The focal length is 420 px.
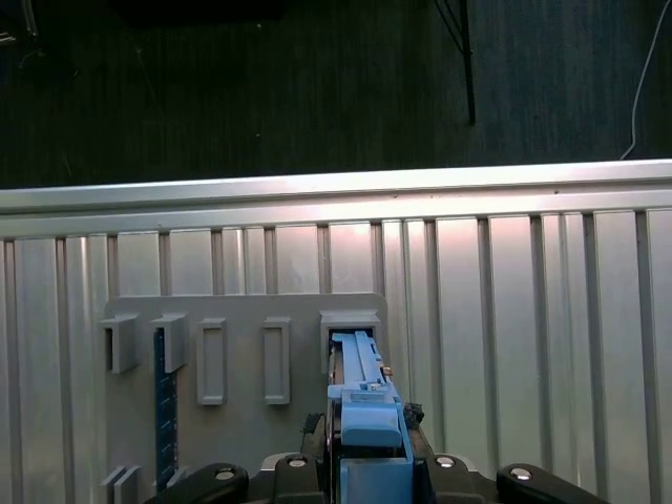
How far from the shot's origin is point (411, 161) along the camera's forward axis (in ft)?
3.699

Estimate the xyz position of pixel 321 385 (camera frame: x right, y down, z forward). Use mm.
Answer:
(-10, 93, 298)

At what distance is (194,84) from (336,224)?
1012 mm

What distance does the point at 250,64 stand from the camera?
1.135 meters

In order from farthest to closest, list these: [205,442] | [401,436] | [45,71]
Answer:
[45,71]
[205,442]
[401,436]

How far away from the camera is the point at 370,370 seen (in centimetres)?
18.3

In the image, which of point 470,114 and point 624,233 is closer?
point 624,233

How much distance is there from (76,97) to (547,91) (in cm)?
130.5

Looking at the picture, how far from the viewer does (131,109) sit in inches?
44.49

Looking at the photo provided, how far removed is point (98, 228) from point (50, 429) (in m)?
0.155

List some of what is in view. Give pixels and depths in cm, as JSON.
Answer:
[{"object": "disk", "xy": [362, 404], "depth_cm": 13.1}]

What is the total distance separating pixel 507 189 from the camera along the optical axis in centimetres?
31.0

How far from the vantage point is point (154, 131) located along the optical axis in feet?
3.703

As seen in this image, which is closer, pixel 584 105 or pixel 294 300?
pixel 294 300

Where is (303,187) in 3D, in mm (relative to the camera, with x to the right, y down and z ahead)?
(-24, -51, 309)

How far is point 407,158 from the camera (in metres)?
1.128

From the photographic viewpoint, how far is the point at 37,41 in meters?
1.006

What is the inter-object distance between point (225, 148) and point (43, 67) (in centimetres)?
55.5
